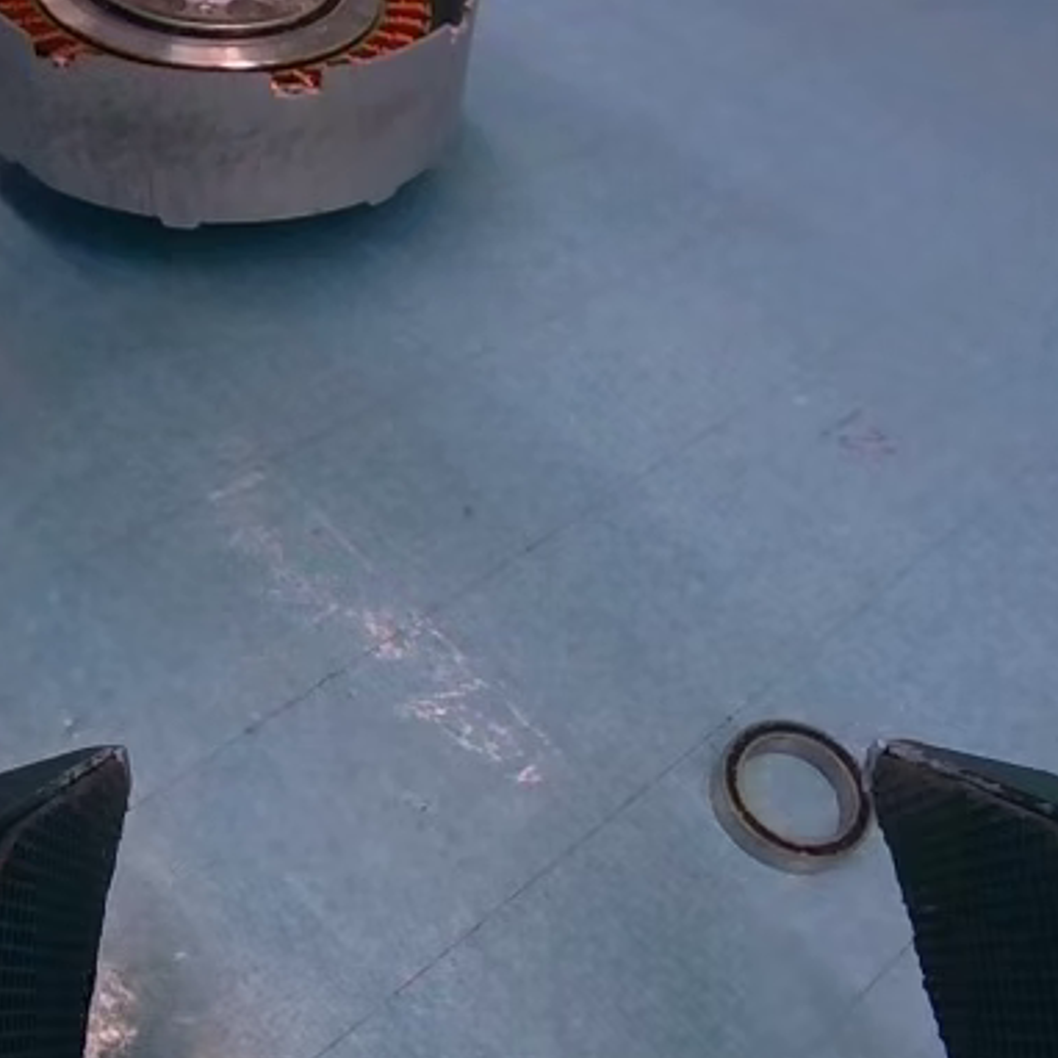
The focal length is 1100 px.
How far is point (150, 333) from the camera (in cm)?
18.8
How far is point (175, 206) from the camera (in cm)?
19.2
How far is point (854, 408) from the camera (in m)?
0.198
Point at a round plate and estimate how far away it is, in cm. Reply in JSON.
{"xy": [807, 743], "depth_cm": 15.2}
